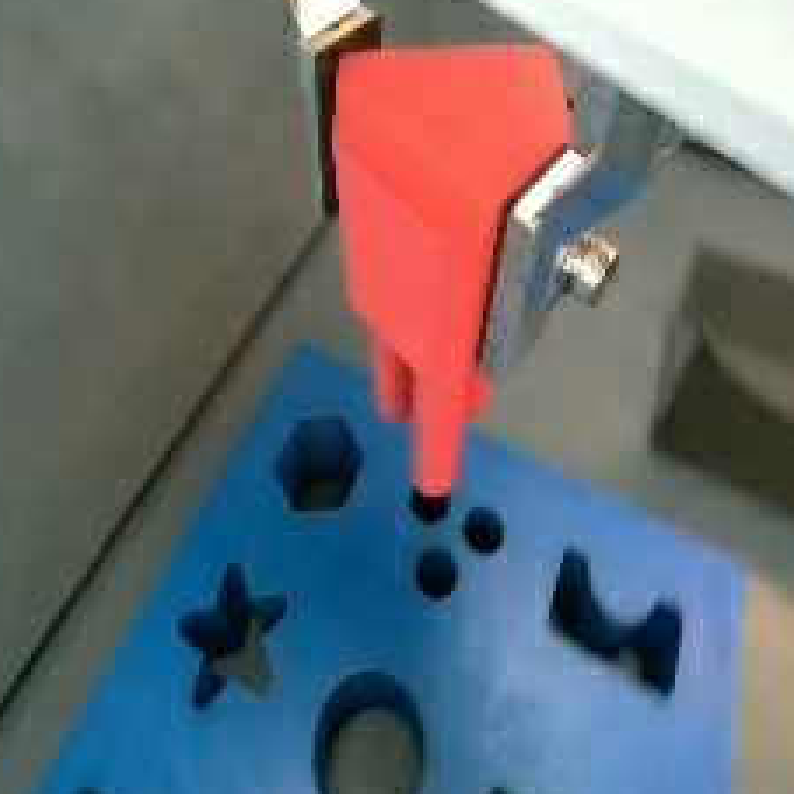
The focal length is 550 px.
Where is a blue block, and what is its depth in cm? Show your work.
Position in the image: (550, 645)
Opposite edges: (162, 580), (743, 580)
Apparent span = 743 - 162 = 581 px
True span ≈ 25.0 cm
Distance from the camera = focal length · true span / apparent span = 550 · 25.0 / 581 = 23.7 cm
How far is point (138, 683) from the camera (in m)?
0.219
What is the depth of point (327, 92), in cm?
13.8
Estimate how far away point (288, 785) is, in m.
0.200
